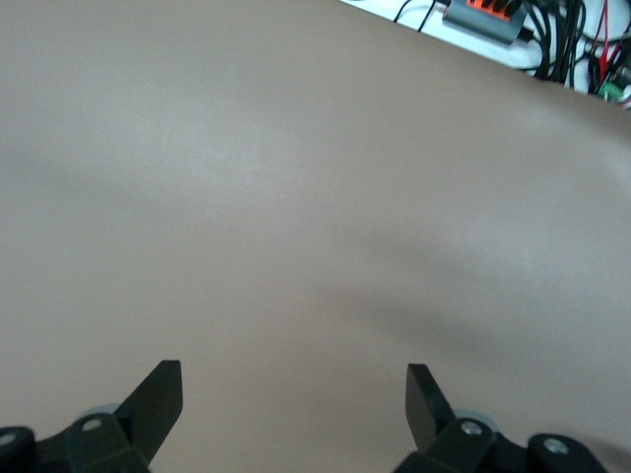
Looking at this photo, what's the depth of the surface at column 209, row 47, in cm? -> about 50.2 cm
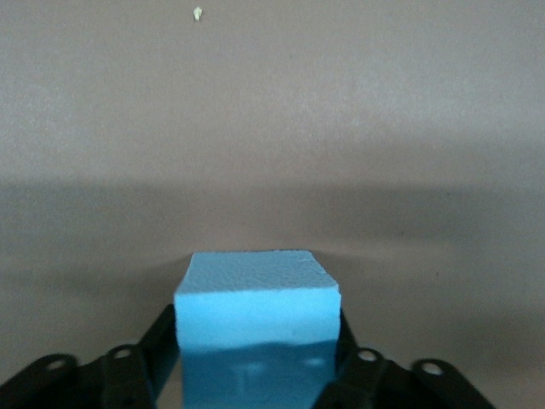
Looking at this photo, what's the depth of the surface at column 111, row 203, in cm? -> about 16.1 cm
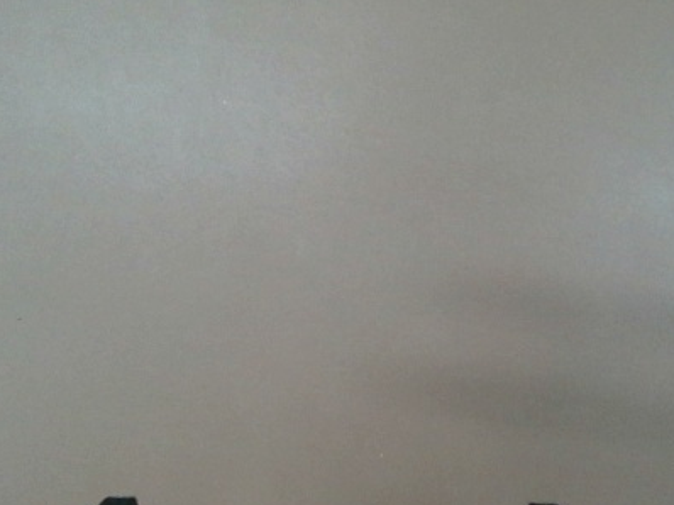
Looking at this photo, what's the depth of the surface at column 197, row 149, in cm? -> about 59.4 cm
